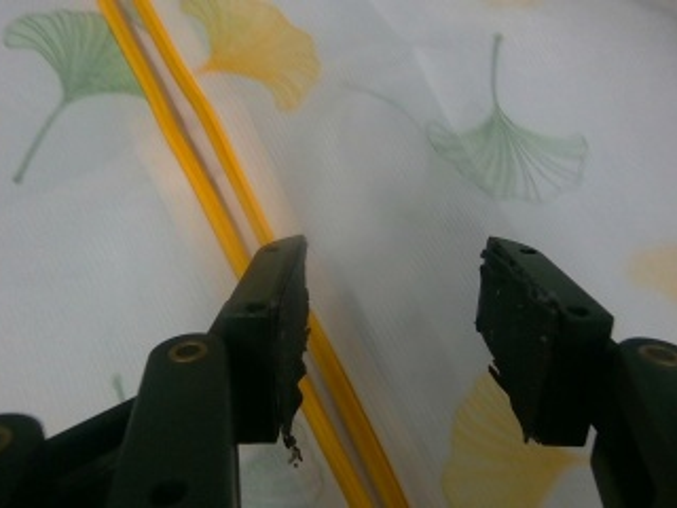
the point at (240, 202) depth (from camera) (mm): 141
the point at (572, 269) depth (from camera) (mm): 144
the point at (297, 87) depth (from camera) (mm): 153
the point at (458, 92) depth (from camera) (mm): 158
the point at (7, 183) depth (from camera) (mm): 138
